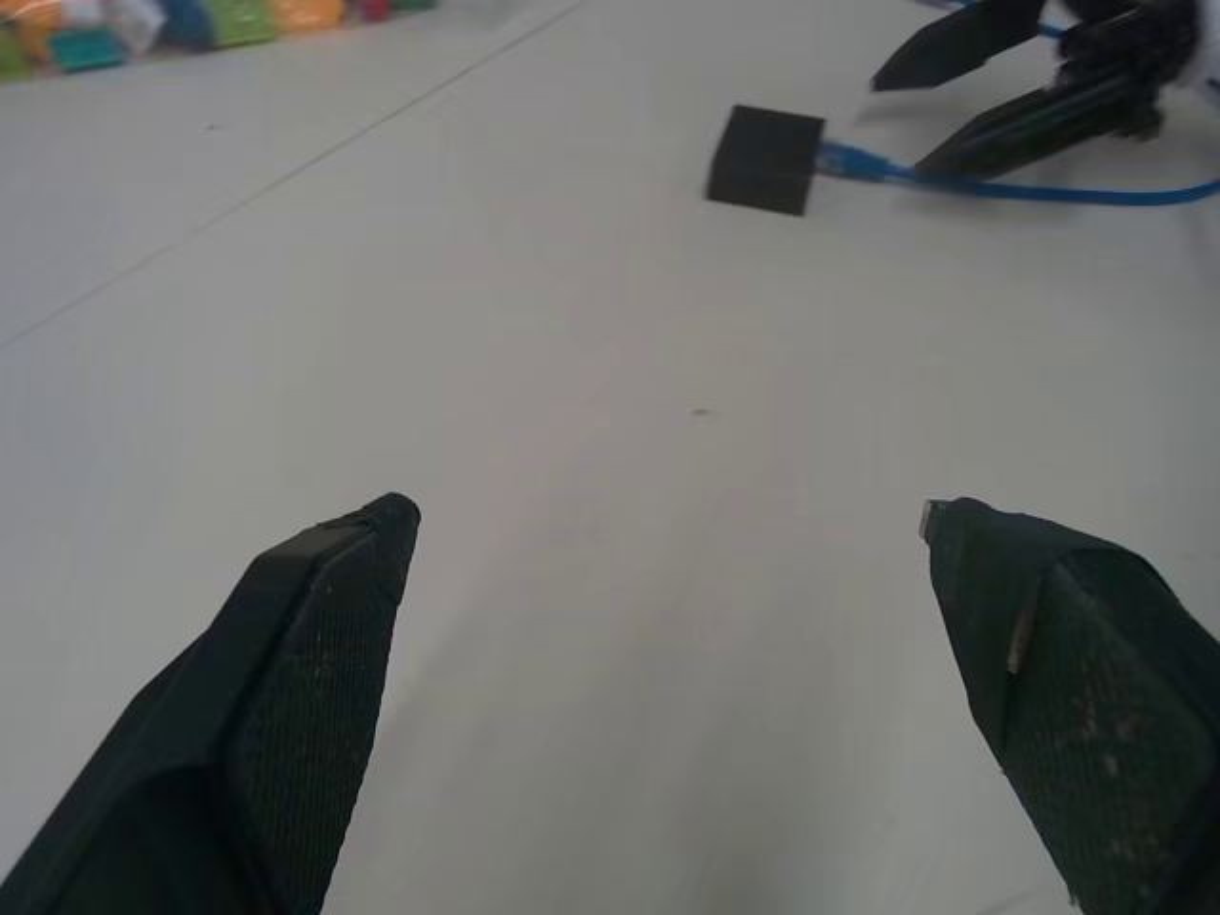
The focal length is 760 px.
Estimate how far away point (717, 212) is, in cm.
32.1
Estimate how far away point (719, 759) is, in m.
0.154
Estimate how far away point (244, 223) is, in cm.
31.3
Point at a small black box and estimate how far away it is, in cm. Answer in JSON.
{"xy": [765, 162], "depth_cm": 32.6}
